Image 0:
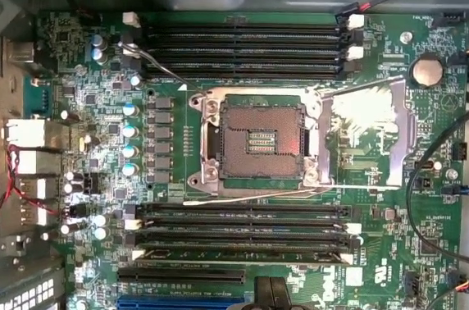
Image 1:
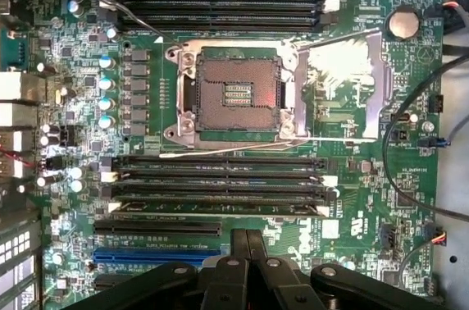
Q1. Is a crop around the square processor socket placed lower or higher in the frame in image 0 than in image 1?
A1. lower

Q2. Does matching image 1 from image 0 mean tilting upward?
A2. no

